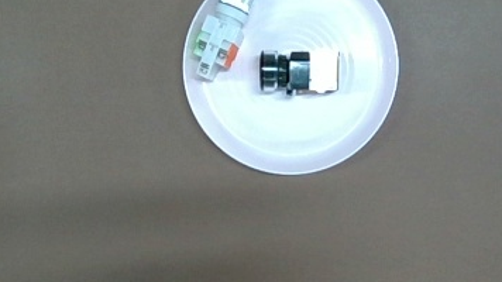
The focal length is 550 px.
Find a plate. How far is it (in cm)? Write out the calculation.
Location: (302, 137)
Endpoints: (182, 66), (398, 66)
Apparent size = 398 - 182 = 216 px
Actual size ≈ 18.5 cm
Depth = focal length · actual size / apparent size = 550 · 18.5 / 216 = 47.1 cm
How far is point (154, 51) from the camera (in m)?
0.48
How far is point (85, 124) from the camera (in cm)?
48.7
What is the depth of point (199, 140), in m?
0.49
